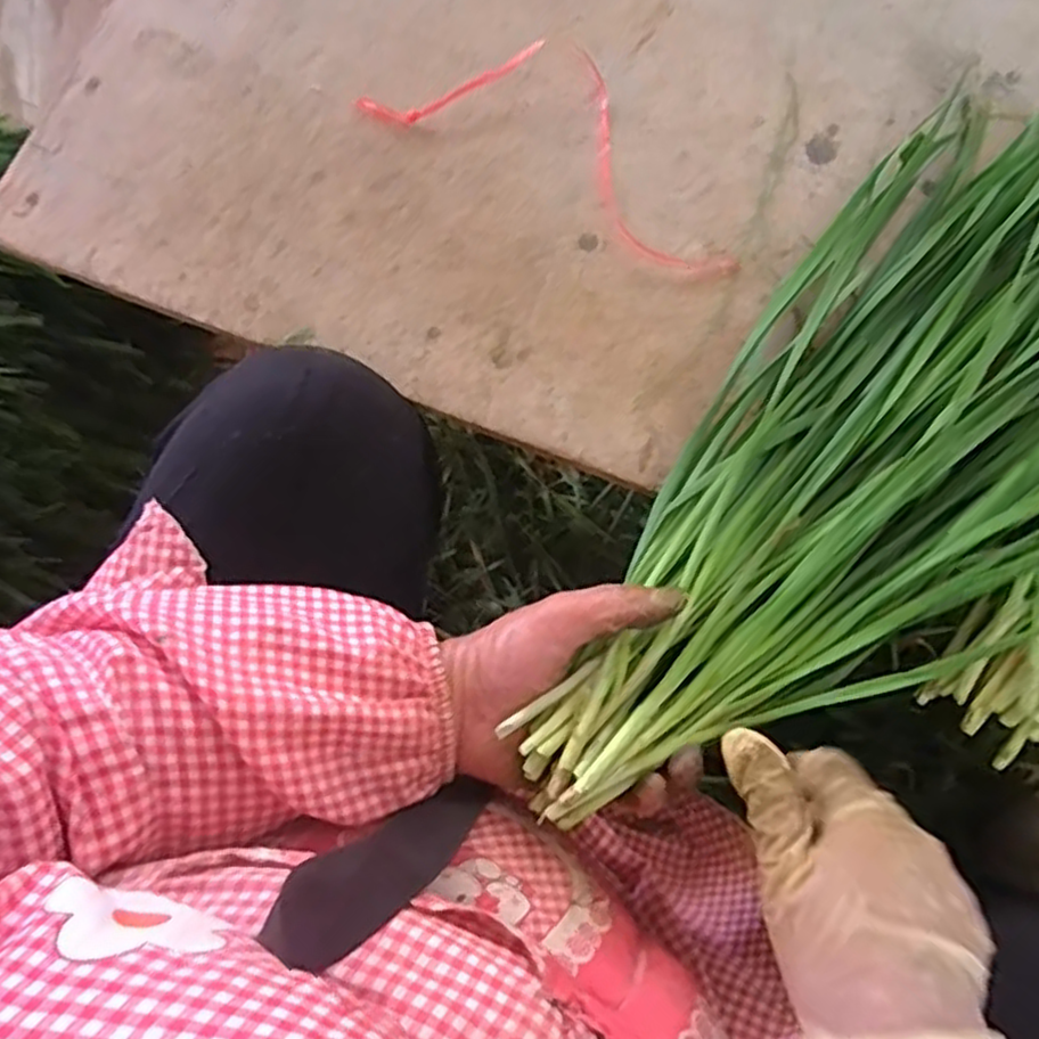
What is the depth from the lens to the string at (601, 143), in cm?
44.9
